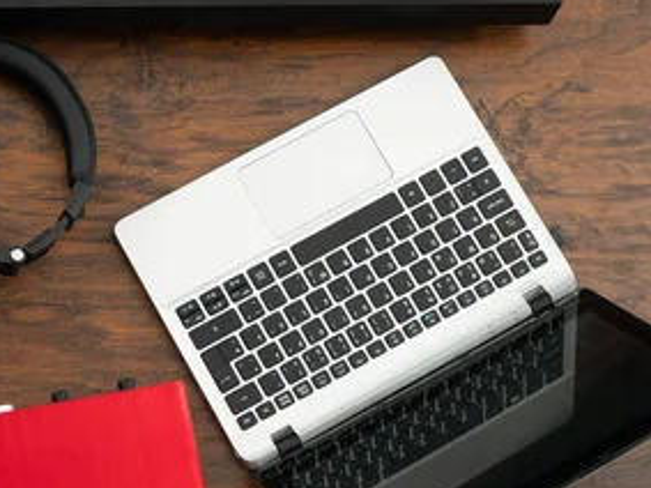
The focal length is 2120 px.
1. Could a parallel gripper set to 0.4 meters close around the silver laptop? Return a boolean.
true
2. Actual length of the laptop keyboard at pixel 362,286, please.
0.26 meters
